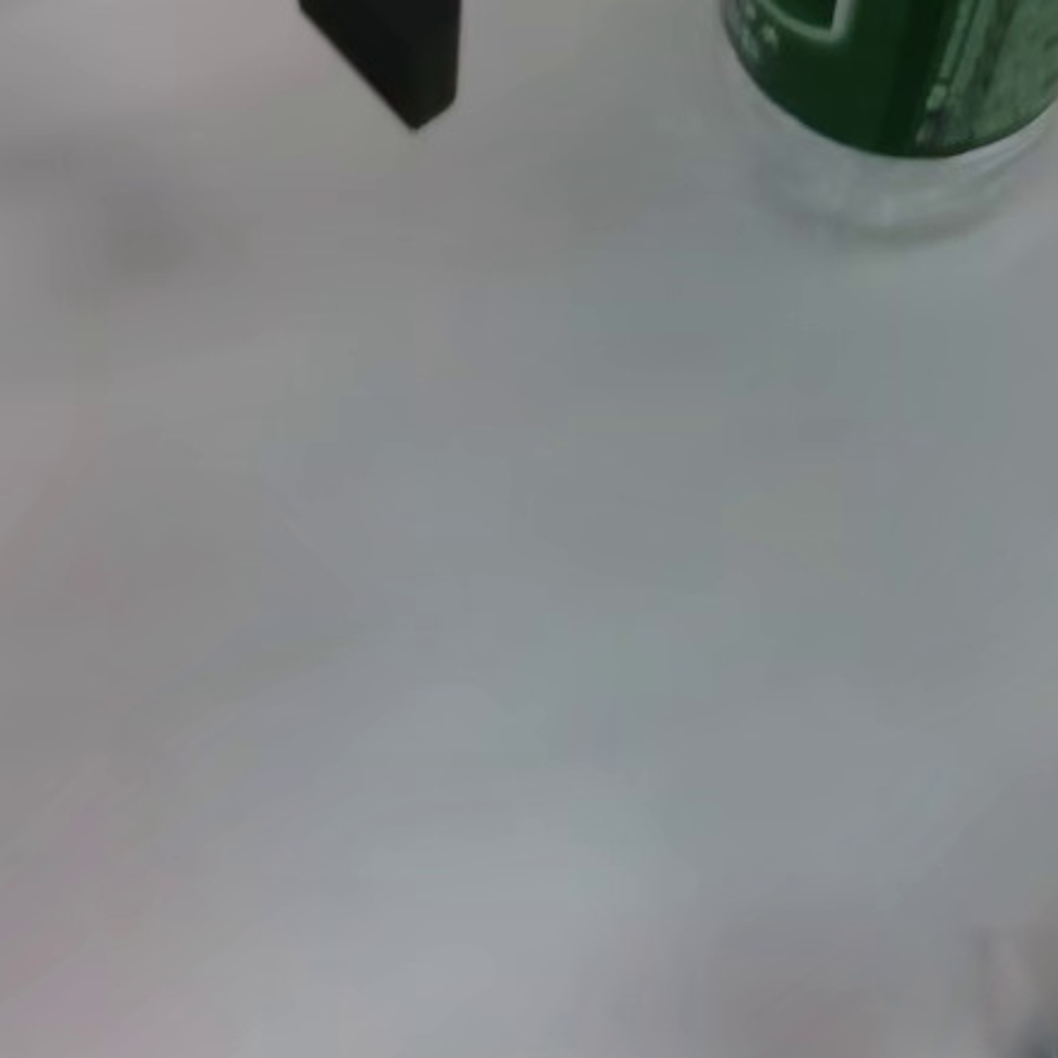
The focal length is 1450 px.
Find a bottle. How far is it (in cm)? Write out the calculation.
Position in the image: (891, 109)
Endpoints: (742, 113), (1047, 113)
Size in pixels = 1047 − 742 = 305 px
Real size ≈ 4.8 cm
Distance = focal length × real size ÷ size in pixels = 1450 × 4.8 ÷ 305 = 22.8 cm
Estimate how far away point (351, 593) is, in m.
0.232
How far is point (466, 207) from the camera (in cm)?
25.4
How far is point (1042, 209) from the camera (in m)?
0.260
